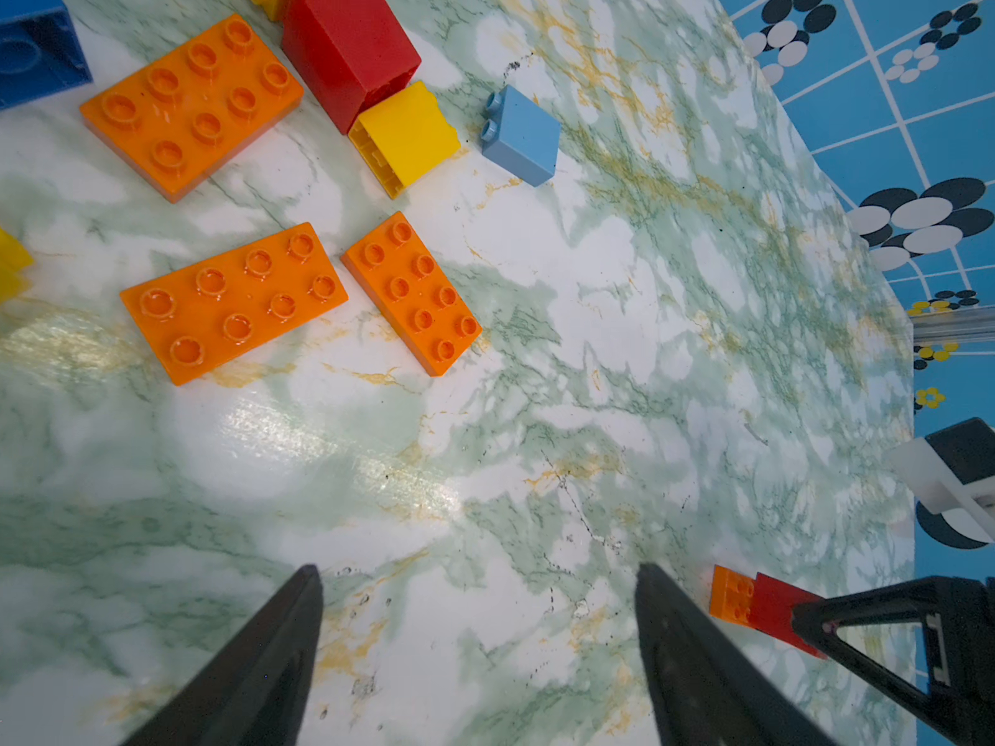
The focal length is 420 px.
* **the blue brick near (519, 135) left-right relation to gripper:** right
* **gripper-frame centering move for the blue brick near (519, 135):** 0.026 m to the right, 0.083 m up
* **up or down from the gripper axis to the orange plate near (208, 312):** up
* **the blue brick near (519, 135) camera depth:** 0.217 m
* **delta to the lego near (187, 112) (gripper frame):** 0.097 m to the left, 0.092 m up, 0.100 m forward
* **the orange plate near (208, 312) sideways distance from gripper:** 0.090 m to the left
